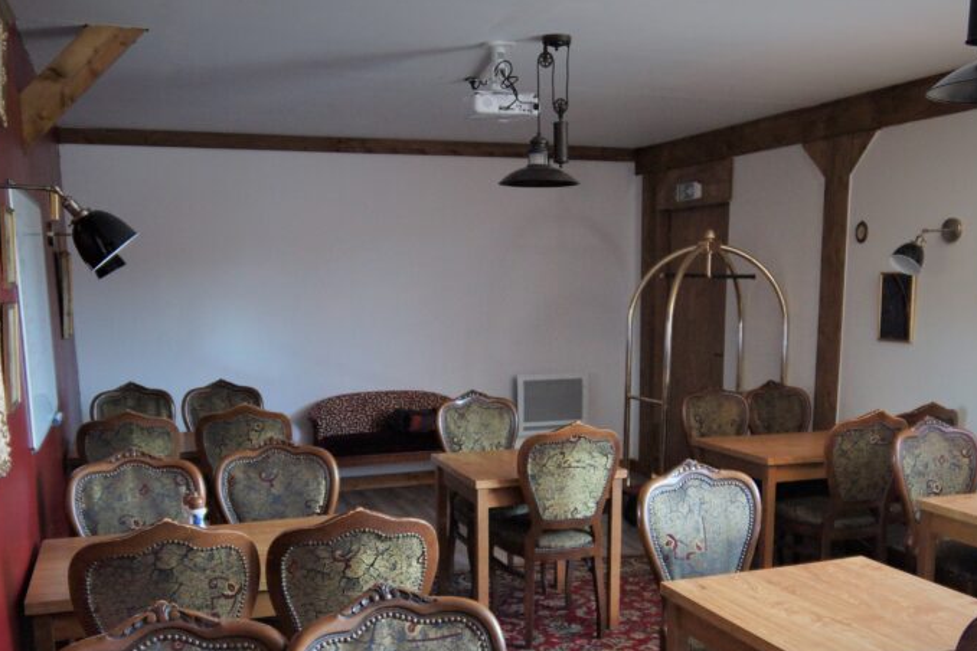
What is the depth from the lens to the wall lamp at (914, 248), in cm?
497.8
